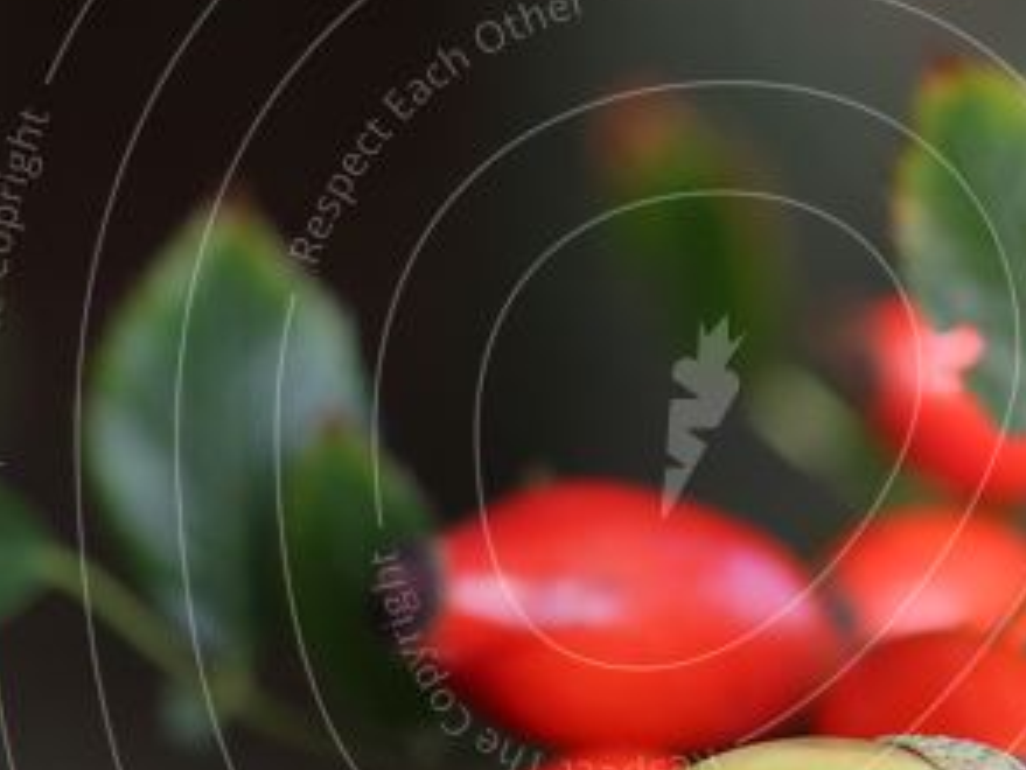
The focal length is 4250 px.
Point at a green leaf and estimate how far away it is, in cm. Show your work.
Location: (215, 428)
Opposite edges: (204, 673), (236, 215)
Apparent span = √((236 − 204)² + (673 − 215)²) = 459 px
Actual span ≈ 2.6 cm
Depth = focal length × actual span ÷ apparent span = 4250 × 2.6 ÷ 459 = 24.1 cm
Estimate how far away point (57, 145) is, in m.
0.264
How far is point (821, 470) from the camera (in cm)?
26.8
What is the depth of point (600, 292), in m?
0.268
